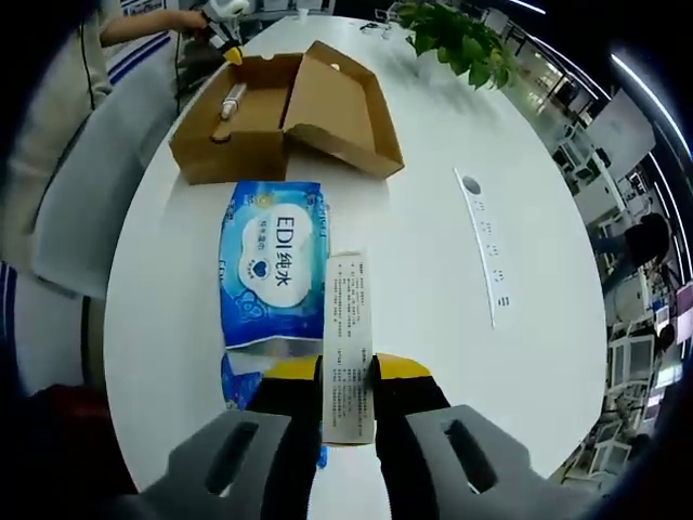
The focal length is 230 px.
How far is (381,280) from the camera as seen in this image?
0.266 metres

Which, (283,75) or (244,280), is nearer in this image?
(244,280)

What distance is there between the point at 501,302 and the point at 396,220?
0.672 ft

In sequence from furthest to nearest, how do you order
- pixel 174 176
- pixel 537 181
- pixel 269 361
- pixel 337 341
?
1. pixel 537 181
2. pixel 174 176
3. pixel 269 361
4. pixel 337 341

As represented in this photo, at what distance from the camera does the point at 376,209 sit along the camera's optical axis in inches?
11.85

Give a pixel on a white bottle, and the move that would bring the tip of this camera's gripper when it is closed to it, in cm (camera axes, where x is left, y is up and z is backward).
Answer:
(230, 101), offset (23.1, 34.6, -18.5)

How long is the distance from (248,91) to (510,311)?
65.4cm

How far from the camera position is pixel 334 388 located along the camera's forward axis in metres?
0.100

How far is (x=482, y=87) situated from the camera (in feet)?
2.156

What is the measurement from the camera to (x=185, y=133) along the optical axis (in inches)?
8.75

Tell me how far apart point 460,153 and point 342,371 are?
0.458 meters

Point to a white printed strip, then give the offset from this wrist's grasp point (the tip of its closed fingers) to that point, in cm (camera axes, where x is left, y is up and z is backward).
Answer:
(348, 325), offset (1.1, 1.7, 0.5)

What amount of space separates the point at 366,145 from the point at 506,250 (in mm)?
289

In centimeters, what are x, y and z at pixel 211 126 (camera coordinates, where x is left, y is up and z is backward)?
(23.6, 22.6, -29.8)

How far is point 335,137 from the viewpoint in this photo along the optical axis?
217 mm

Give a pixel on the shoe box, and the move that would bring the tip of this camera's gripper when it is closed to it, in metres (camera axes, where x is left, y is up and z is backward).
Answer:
[276, 114], offset (0.141, 0.316, -0.219)

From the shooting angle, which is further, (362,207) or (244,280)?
(362,207)

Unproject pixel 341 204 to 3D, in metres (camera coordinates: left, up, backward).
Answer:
(0.008, 0.068, -0.296)

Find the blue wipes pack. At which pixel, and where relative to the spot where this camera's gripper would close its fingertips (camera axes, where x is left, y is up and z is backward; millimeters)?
(271, 265), offset (86, 46, -88)

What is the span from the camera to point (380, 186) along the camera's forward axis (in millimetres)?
318

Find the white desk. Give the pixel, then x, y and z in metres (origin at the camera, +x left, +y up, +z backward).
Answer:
(433, 282), at (-0.110, -0.033, -0.275)

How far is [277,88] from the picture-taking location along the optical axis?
384 millimetres
